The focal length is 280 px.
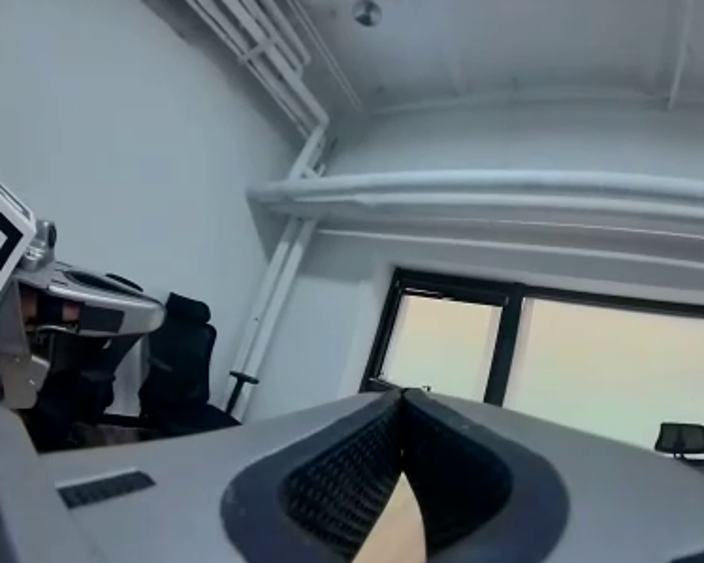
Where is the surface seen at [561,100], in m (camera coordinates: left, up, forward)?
(-1.370, 1.210, 1.344)

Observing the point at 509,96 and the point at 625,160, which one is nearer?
the point at 625,160

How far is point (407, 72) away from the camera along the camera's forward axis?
1851 millimetres

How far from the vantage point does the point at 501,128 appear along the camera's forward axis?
1.54 m

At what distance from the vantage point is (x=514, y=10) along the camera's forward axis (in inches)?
42.15

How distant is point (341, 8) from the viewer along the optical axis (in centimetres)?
152.9

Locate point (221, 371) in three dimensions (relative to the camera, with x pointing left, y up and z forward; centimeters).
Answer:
(100.1, -68.7, 211.3)

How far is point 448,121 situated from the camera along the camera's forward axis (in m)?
1.80

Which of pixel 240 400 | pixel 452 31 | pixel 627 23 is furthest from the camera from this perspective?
pixel 240 400

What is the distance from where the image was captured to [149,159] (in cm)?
157.0

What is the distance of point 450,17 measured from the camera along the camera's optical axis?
1.31 metres

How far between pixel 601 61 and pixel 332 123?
2202mm

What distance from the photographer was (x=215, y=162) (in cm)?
191.7

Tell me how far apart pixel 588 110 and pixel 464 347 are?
1.78 m

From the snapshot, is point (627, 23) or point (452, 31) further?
point (452, 31)

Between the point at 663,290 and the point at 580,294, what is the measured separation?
47.9 cm

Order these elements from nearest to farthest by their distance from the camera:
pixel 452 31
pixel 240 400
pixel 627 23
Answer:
pixel 627 23
pixel 452 31
pixel 240 400

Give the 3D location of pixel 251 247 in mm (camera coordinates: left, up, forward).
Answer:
(804, 258, 2248)

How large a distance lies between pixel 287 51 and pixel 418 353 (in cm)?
226.0

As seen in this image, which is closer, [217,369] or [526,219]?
[526,219]

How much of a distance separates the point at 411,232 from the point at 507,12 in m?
1.56

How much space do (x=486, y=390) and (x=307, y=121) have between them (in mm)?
2278

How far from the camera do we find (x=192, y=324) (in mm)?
1879
